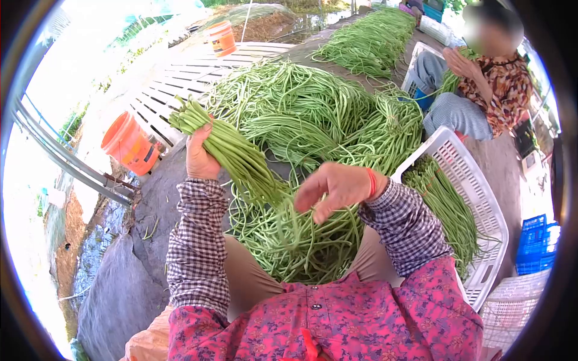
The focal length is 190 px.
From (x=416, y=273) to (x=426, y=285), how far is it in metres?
0.036

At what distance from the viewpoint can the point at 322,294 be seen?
0.262 m

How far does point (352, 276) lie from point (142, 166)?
1.254 metres

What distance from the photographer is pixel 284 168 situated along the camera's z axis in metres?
0.823

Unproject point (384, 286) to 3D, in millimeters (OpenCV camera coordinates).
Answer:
(158, 169, 222)

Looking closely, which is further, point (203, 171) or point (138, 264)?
point (138, 264)

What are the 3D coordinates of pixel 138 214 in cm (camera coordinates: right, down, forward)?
(-87.8, 21.3, 84.6)

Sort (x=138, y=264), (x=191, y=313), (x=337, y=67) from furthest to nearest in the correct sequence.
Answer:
(x=337, y=67) → (x=138, y=264) → (x=191, y=313)

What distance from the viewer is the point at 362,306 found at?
209 millimetres

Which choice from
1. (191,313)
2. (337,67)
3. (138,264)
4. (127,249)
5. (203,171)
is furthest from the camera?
(337,67)

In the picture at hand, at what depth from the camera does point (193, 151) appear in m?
0.272

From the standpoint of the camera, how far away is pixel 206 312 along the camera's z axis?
18.3 cm

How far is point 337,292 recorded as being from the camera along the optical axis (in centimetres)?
25.1

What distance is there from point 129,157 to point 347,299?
1248 millimetres

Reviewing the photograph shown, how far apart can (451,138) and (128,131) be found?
158.3cm

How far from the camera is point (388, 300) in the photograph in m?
0.185

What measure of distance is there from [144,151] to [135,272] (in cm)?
73.6

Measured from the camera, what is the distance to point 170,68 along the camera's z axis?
199.8 cm

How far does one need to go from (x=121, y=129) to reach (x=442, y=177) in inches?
62.46

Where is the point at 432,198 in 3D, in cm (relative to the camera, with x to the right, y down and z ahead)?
(54.5, 7.1, 51.5)

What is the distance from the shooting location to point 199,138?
27.0cm

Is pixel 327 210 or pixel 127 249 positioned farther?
pixel 127 249

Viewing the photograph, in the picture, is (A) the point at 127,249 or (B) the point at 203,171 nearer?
(B) the point at 203,171
